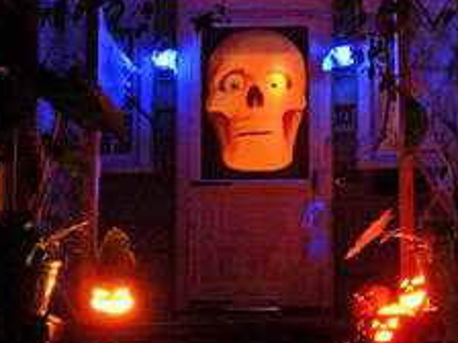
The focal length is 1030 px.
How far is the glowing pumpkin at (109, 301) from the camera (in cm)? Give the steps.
Edge pixels: (89, 301), (135, 300)
Actual size ~ 40.0 cm
Size in the image = sqrt((135 - 89)**2 + (301 - 300)**2) = 46 px
Distance = focal length * actual size / size in the image = 1030 * 40.0 / 46 = 895.7 cm
